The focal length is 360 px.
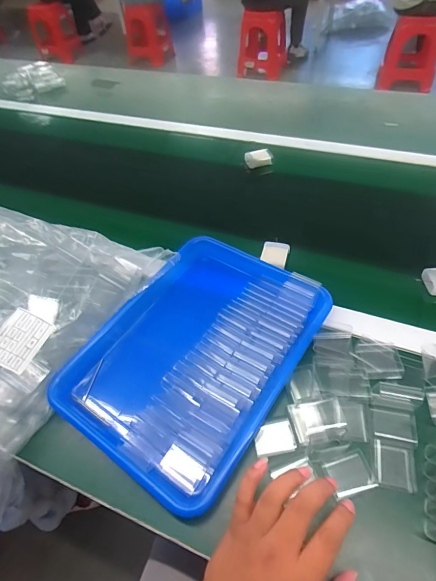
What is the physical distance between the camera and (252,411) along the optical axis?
0.415 meters

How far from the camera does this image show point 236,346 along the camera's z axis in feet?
1.512

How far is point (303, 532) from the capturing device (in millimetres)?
303

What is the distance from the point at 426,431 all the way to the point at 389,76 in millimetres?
2661

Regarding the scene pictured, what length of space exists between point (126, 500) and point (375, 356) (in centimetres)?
34.0

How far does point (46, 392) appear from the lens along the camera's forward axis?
435mm

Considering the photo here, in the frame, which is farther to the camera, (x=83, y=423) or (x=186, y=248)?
(x=186, y=248)

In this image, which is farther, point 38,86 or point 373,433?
point 38,86

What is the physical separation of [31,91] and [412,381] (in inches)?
48.49

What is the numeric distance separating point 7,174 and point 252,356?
138.5 cm

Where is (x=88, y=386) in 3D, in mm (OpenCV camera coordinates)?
(-168, 125, 465)

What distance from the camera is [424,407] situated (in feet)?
1.321

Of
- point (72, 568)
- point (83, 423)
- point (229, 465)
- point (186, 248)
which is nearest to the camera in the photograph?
point (229, 465)

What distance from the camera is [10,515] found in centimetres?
65.1

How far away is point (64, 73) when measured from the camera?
3.617 ft

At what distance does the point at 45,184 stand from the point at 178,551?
143.5 centimetres

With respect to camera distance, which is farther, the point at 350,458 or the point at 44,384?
the point at 44,384

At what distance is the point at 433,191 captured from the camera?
30.06 inches

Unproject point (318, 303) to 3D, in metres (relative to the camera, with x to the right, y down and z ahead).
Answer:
(0.136, 0.018, 0.487)

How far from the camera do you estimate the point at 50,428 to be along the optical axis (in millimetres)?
439

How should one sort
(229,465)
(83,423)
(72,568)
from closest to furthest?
(229,465), (83,423), (72,568)

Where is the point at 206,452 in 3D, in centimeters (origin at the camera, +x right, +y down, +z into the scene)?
(-1.2, 17.6, 38.9)

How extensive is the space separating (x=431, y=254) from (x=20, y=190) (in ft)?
4.910
